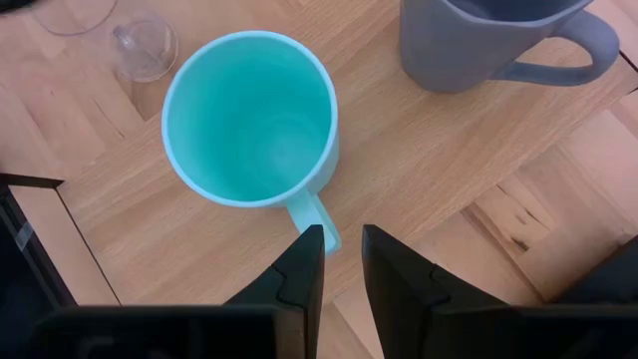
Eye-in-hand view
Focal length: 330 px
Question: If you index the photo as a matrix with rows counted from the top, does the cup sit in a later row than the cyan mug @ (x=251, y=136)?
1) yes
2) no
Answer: 2

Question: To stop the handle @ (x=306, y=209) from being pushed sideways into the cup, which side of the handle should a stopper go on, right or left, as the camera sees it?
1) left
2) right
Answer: 2

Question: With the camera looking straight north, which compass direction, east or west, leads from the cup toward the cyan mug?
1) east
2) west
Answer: 2

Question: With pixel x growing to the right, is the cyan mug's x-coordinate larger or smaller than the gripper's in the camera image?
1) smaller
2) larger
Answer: 1

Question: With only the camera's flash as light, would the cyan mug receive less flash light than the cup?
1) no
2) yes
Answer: 2

